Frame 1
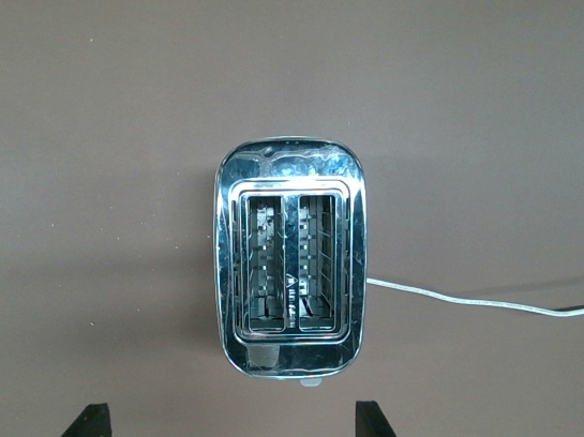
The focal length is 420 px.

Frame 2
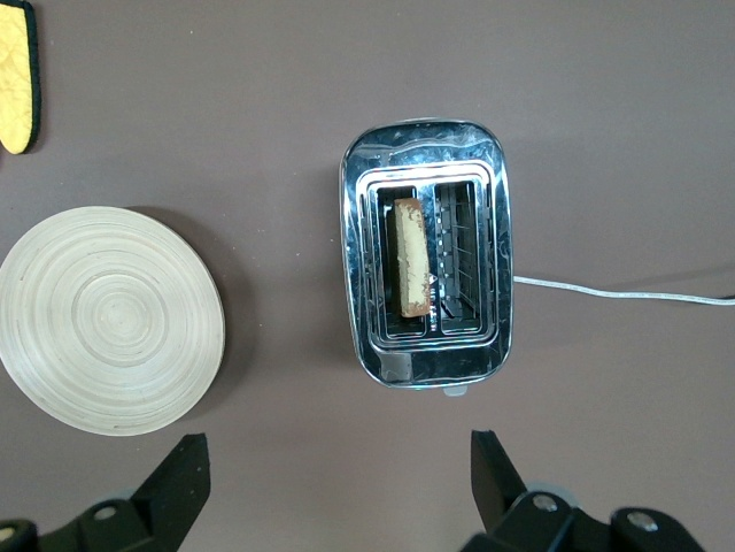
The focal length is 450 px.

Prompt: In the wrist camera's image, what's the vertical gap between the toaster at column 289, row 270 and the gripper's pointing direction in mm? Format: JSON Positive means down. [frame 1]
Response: {"down_mm": -17}

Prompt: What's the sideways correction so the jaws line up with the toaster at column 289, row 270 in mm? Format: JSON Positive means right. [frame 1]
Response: {"right_mm": 43}

